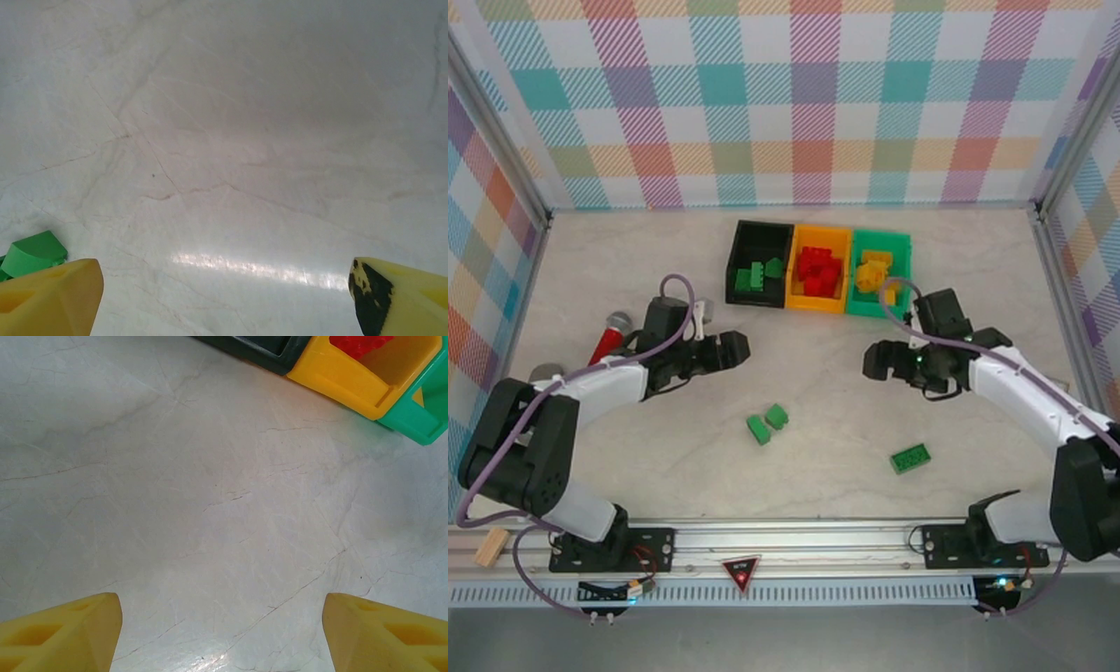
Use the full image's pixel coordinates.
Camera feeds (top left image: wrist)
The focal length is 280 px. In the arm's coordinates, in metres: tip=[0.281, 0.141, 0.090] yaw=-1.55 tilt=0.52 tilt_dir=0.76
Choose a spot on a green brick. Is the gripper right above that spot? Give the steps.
Green brick: at (31, 253)
Where the gripper would land: (272, 216)
Error right in the picture ≈ -0.192 m
Error up in the picture ≈ -0.042 m
Picture right, in the arm's axes = (cos(yaw), sin(yaw)) = (cos(-1.55), sin(-1.55)) = (0.021, -1.000)
Picture up, in the arm's axes = (-sin(yaw), cos(yaw)) = (1.000, 0.021)
Move = error right × picture right + error up × picture up = -0.192 × (0.021, -1.000) + (-0.042) × (1.000, 0.021) = (-0.046, 0.191) m
Goal = tip + move = (0.281, 0.141) + (-0.046, 0.191) = (0.235, 0.332) m
Distance to move = √((-0.046)² + 0.191²) = 0.196 m
Lined up (within 0.02 m)? 0.196 ≥ 0.02, so no
